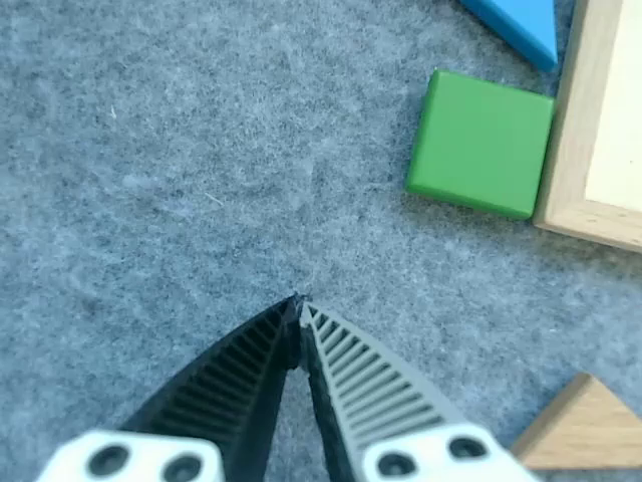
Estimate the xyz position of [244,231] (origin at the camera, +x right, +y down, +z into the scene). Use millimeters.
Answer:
(-23, -3, 134)

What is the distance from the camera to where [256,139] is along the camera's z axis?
0.136 meters

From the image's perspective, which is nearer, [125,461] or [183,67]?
[125,461]

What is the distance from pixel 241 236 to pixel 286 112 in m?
0.040

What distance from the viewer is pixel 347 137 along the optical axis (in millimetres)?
136

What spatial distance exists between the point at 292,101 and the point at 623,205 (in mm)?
98

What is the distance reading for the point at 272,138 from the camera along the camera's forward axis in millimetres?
136

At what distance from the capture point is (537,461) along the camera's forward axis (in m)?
0.120

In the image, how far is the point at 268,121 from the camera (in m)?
0.137

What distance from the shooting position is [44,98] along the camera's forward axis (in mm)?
138

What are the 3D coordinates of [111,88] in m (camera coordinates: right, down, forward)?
(-0.063, -0.046, 0.138)

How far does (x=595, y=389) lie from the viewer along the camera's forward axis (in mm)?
122

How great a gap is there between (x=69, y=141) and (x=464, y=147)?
0.116 m

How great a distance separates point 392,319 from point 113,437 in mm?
80

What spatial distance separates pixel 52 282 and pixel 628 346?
168 mm

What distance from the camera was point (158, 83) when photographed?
0.138 metres

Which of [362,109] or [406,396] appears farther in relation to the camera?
[362,109]

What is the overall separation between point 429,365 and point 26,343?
0.384ft

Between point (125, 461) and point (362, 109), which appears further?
point (362, 109)

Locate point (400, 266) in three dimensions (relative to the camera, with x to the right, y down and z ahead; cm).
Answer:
(2.3, 0.7, 13.3)

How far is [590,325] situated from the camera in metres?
0.131
